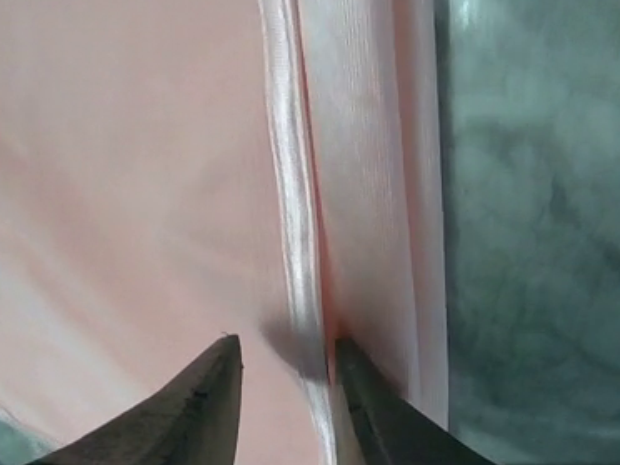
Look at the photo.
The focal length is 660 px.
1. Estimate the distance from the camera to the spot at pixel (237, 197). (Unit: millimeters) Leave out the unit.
142
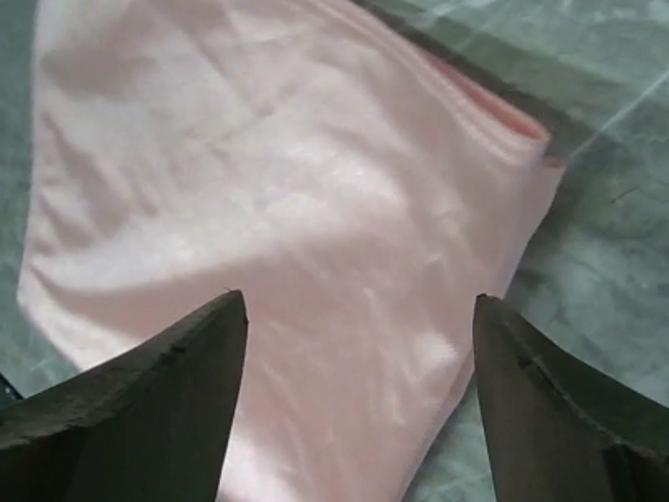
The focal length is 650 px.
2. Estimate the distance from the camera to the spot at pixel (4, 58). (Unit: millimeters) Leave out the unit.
335
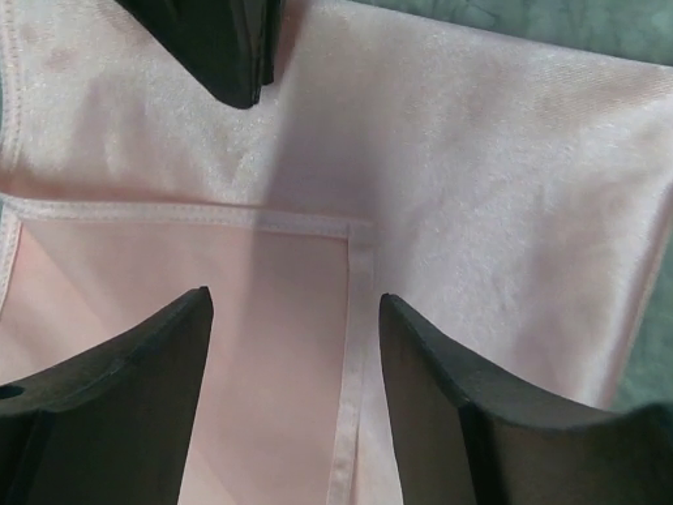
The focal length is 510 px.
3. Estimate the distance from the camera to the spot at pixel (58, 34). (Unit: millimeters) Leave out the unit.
188
